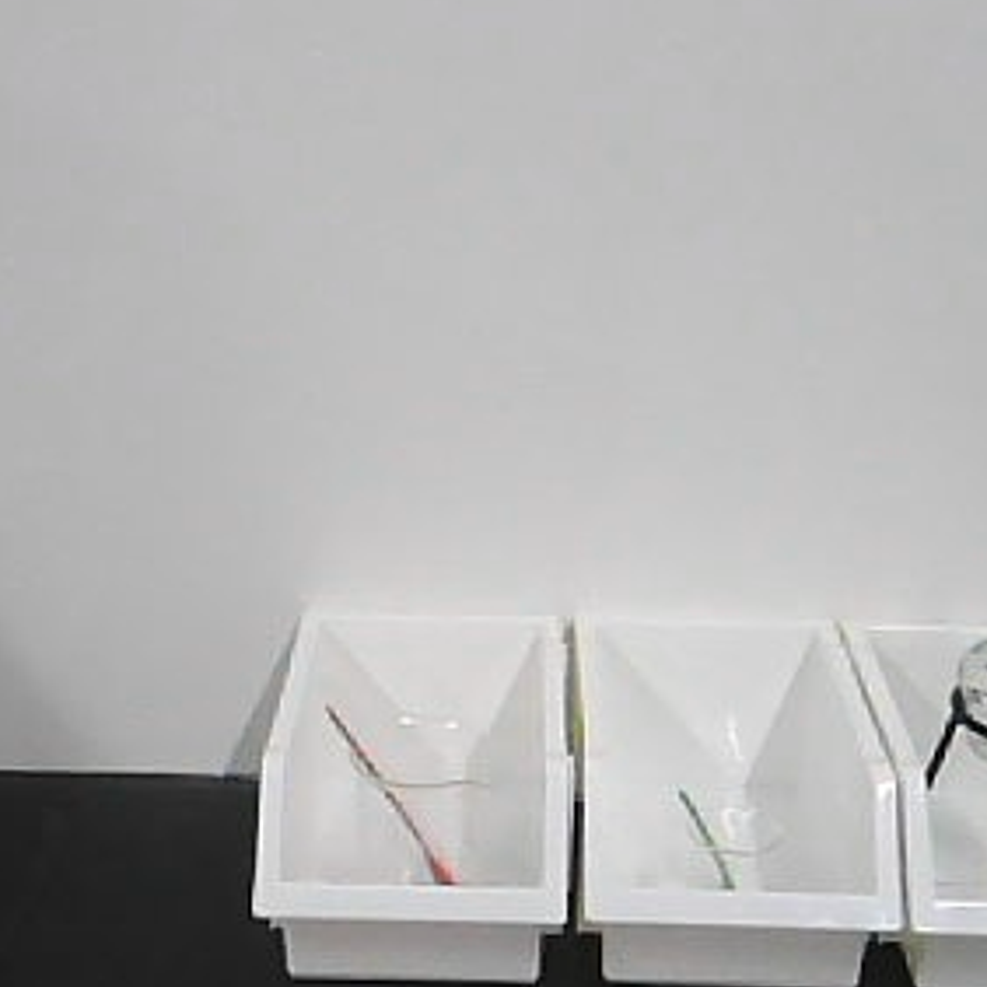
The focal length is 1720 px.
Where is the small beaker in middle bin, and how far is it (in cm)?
(719, 859), 96.7 cm
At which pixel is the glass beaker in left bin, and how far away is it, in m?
(418, 768), 1.043 m
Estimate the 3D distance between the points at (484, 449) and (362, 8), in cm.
24.5
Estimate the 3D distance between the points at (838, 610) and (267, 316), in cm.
37.0
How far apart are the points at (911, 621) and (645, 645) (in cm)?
15.6
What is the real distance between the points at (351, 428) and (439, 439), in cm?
5.0
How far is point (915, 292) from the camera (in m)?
0.94
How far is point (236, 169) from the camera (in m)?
0.93
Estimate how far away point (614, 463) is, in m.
0.99
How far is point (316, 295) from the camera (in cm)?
95.2
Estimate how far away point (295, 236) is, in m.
0.94
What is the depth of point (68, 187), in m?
0.94
